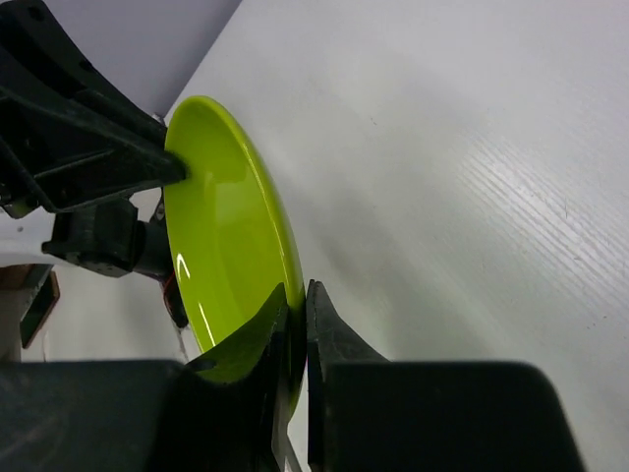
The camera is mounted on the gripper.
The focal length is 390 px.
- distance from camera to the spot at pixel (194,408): 0.03 m
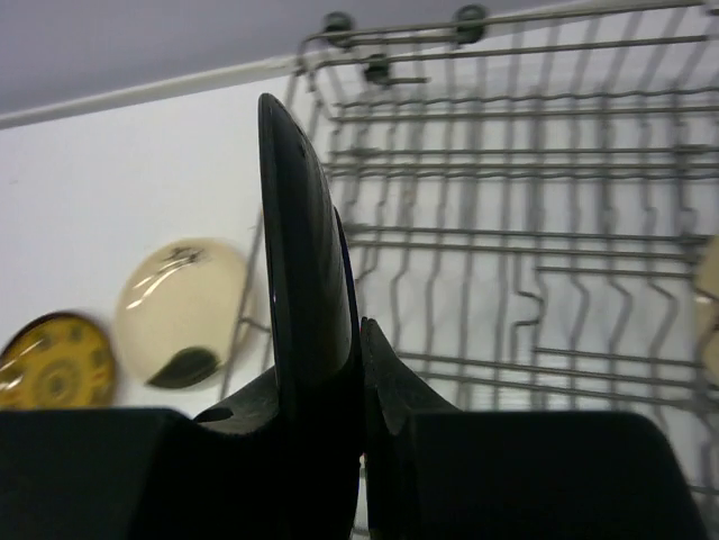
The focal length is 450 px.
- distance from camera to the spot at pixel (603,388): 0.34 m
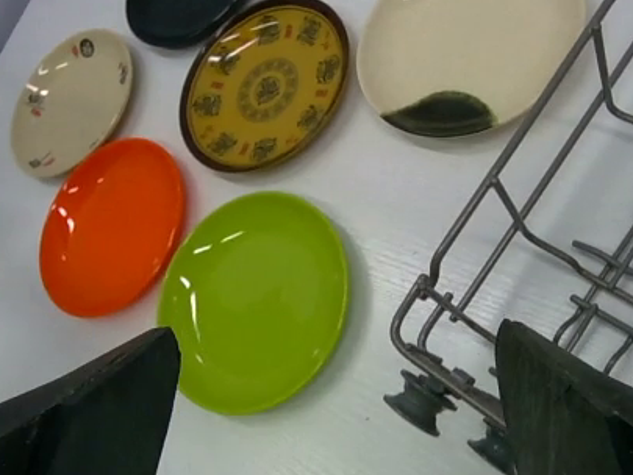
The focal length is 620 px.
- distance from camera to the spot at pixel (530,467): 0.12 m
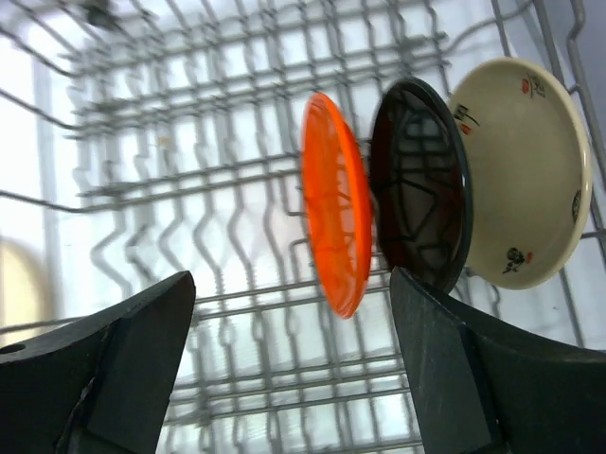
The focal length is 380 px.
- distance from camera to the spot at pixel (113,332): 0.09 m
